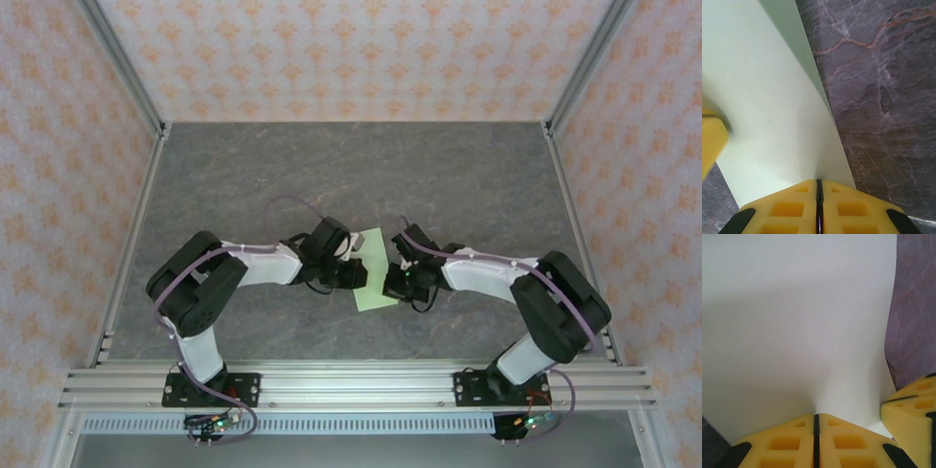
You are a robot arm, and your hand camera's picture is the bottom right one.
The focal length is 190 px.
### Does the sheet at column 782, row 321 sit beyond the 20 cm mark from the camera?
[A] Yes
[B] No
B

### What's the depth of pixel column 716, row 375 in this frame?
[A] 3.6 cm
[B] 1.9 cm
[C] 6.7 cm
C

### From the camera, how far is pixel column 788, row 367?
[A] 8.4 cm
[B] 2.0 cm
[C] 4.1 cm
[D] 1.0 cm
A

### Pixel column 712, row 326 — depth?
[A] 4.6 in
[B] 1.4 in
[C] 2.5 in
C

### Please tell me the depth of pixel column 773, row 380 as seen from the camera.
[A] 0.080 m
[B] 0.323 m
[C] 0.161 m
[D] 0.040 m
A

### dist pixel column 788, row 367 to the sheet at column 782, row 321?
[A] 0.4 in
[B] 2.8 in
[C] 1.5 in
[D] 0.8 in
D

